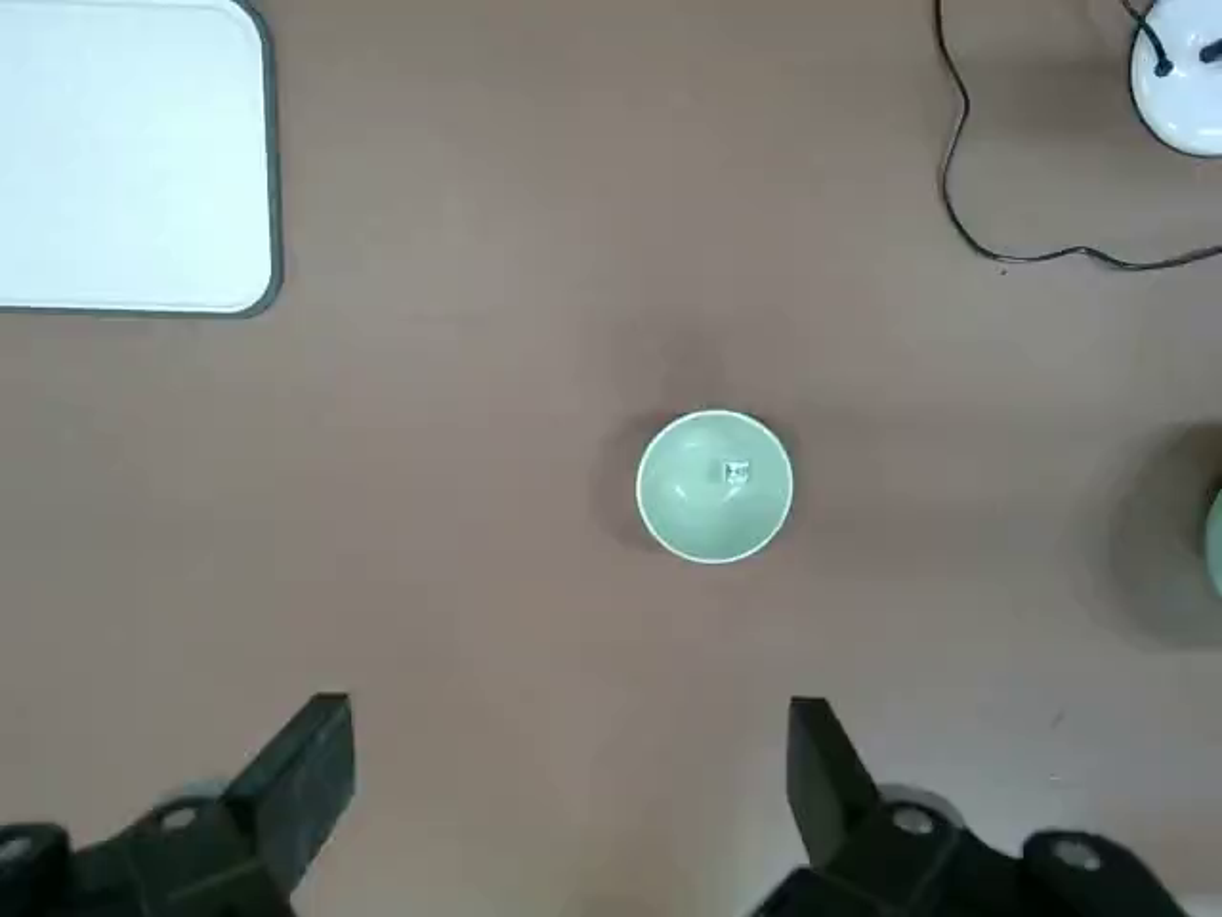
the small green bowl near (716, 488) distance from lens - 614 mm
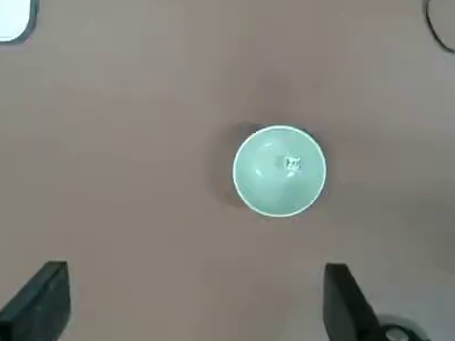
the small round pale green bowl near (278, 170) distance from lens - 604 mm
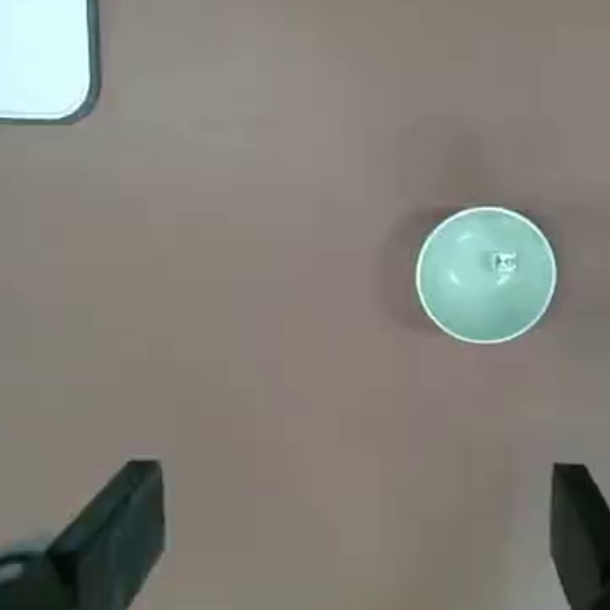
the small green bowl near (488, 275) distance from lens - 614 mm
